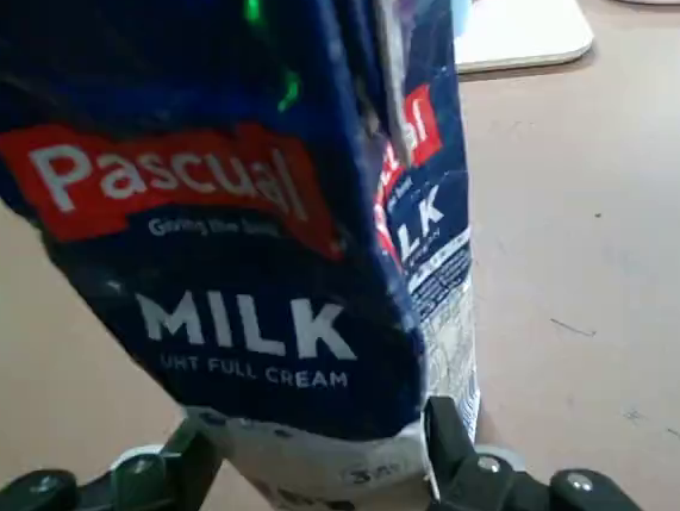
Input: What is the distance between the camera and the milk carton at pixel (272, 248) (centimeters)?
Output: Roughly 6.7 cm.
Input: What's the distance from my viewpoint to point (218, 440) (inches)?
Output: Somewhere near 4.0 in.
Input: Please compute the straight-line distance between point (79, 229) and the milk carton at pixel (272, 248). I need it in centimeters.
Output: approx 2.8 cm
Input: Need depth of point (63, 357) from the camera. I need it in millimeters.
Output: Close to 276 mm.
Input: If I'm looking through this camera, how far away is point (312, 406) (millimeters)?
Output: The depth is 89 mm.
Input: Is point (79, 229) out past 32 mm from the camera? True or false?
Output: True
